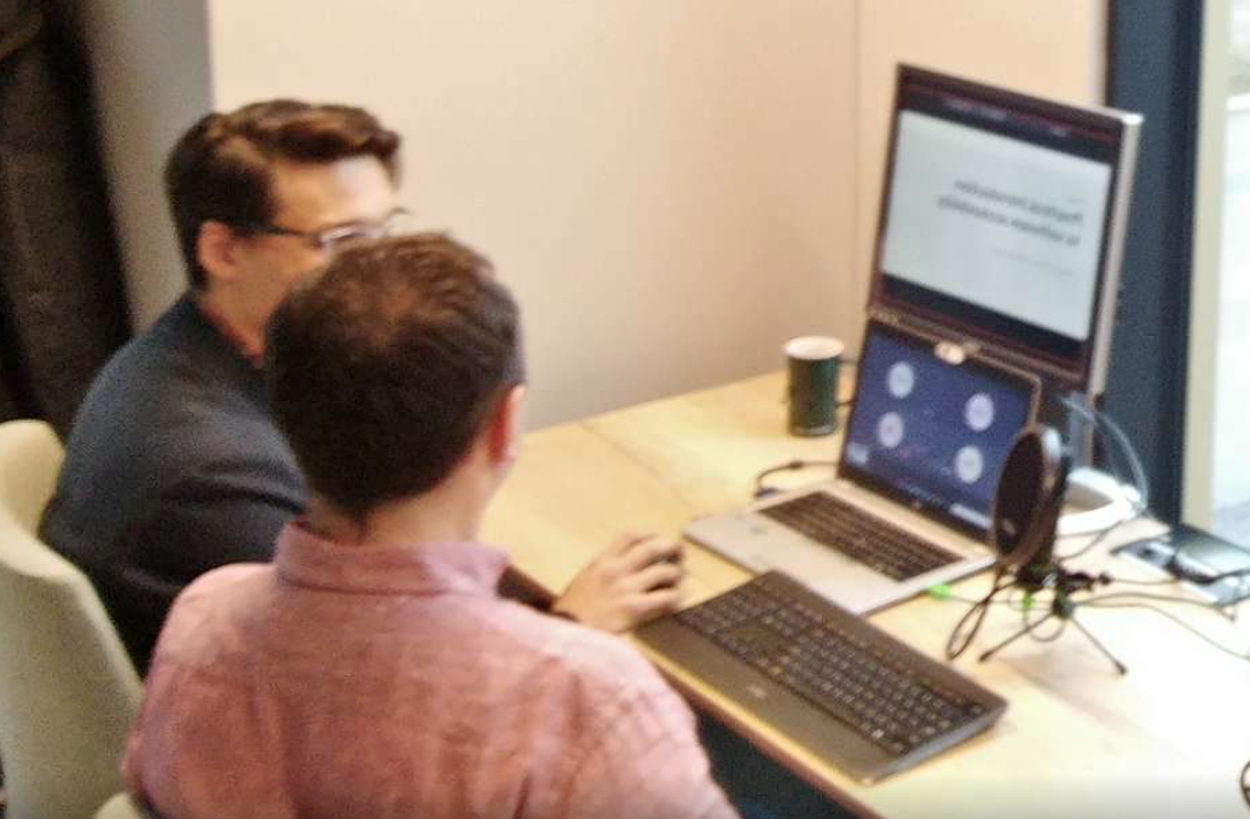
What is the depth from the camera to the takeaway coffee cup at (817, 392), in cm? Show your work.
Opposite edges: (813, 335), (813, 437)
Actual size across the view: about 14.4 cm
Apparent size = 437 - 335 = 102 px
Focal length: about 1580 px
Depth = focal length * actual size / apparent size = 1580 * 14.4 / 102 = 223.1 cm
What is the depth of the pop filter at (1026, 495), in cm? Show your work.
Opposite edges: (1049, 426), (1018, 581)
Actual size across the view: about 16.3 cm
Apparent size = sqrt((1049 - 1018)^2 + (581 - 426)^2) = 158 px
Depth = focal length * actual size / apparent size = 1580 * 16.3 / 158 = 163.0 cm
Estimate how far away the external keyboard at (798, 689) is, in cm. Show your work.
Opposite edges: (636, 634), (1006, 706)
Actual size across the view: about 37.5 cm
Apparent size = sqrt((1006 - 636)^2 + (706 - 634)^2) = 377 px
Depth = focal length * actual size / apparent size = 1580 * 37.5 / 377 = 157.2 cm
